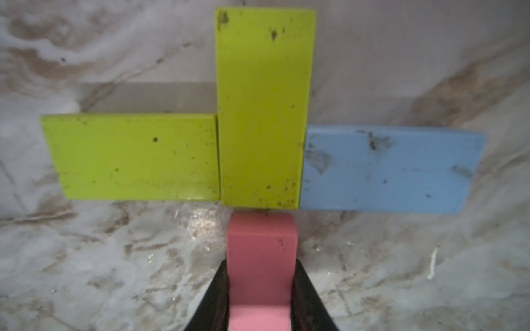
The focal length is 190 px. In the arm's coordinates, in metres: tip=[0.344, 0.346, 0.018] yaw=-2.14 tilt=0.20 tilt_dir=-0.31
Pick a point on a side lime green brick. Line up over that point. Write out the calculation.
Side lime green brick: at (135, 157)
Spot straight below the gripper: (262, 270)
Error right in the picture ~ -0.044 m
Error up in the picture ~ 0.058 m
Picture right, in the arm's axes = (cos(yaw), sin(yaw)) = (cos(-2.14), sin(-2.14)) = (-0.539, -0.842)
Picture up, in the arm's axes = (-sin(yaw), cos(yaw)) = (0.842, -0.539)
Move = error right * picture right + error up * picture up = -0.044 * (-0.539, -0.842) + 0.058 * (0.842, -0.539) = (0.073, 0.006) m
Target = tip + move = (0.344, 0.346) + (0.073, 0.006) = (0.417, 0.352) m
Distance to move = sqrt(0.073**2 + 0.006**2) = 0.073 m
Lined up before moving (within 0.02 m)? 0.073 >= 0.02, so no
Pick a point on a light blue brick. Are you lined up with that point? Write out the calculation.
Light blue brick: at (389, 168)
Spot straight below the gripper: (262, 270)
Error right in the picture ~ 0.045 m
Error up in the picture ~ 0.055 m
Picture right, in the arm's axes = (cos(yaw), sin(yaw)) = (cos(-2.14), sin(-2.14)) = (-0.539, -0.842)
Picture up, in the arm's axes = (-sin(yaw), cos(yaw)) = (0.842, -0.539)
Move = error right * picture right + error up * picture up = 0.045 * (-0.539, -0.842) + 0.055 * (0.842, -0.539) = (0.022, -0.068) m
Target = tip + move = (0.344, 0.346) + (0.022, -0.068) = (0.366, 0.278) m
Distance to move = sqrt(0.022**2 + (-0.068)**2) = 0.071 m
Lined up (within 0.02 m)? 0.071 >= 0.02, so no
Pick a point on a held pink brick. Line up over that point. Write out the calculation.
Held pink brick: at (261, 252)
Spot straight below the gripper: (262, 270)
Error right in the picture ~ 0.001 m
Error up in the picture ~ 0.023 m
Picture right, in the arm's axes = (cos(yaw), sin(yaw)) = (cos(-2.14), sin(-2.14)) = (-0.539, -0.842)
Picture up, in the arm's axes = (-sin(yaw), cos(yaw)) = (0.842, -0.539)
Move = error right * picture right + error up * picture up = 0.001 * (-0.539, -0.842) + 0.023 * (0.842, -0.539) = (0.019, -0.013) m
Target = tip + move = (0.344, 0.346) + (0.019, -0.013) = (0.363, 0.333) m
Distance to move = sqrt(0.019**2 + (-0.013)**2) = 0.023 m
Lined up before moving (within 0.02 m)? 0.023 >= 0.02, so no
